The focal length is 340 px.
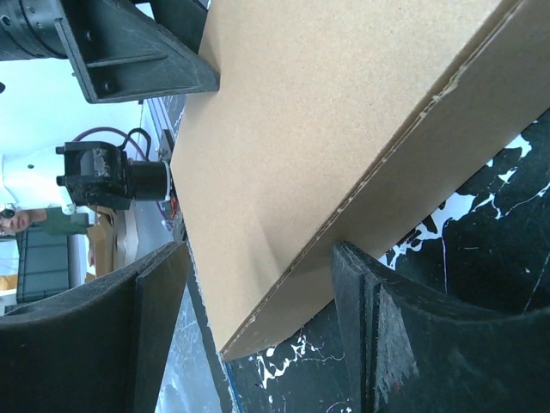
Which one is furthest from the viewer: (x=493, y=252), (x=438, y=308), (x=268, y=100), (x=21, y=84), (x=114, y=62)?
(x=21, y=84)

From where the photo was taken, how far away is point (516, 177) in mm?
127

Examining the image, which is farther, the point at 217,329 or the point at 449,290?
the point at 217,329

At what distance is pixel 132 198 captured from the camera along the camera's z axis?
47.7 centimetres

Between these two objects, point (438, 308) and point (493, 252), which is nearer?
point (438, 308)

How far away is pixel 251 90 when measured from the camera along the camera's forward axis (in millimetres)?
174

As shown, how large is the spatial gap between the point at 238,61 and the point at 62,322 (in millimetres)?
161

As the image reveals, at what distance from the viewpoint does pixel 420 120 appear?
9.6cm

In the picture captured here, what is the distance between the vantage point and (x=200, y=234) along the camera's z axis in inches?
9.81

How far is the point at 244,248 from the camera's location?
7.40 inches

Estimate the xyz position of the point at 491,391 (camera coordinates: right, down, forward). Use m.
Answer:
(0.030, 0.025, 0.046)

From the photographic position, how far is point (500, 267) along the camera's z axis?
133 millimetres

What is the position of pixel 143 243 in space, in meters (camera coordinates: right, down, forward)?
(-0.306, 0.078, 0.785)

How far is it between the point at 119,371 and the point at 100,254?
32.78 inches

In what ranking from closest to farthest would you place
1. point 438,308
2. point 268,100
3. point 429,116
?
point 438,308 → point 429,116 → point 268,100

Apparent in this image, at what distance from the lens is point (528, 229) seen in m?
0.124

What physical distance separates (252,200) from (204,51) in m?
0.124

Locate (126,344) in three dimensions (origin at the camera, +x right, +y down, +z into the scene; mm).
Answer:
(-42, 38, 95)

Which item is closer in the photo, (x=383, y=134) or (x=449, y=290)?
(x=383, y=134)

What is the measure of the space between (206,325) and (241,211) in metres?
0.289

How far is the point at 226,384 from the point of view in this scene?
375 mm

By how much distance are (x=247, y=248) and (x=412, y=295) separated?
4.50 inches

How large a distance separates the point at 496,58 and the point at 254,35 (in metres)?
0.118
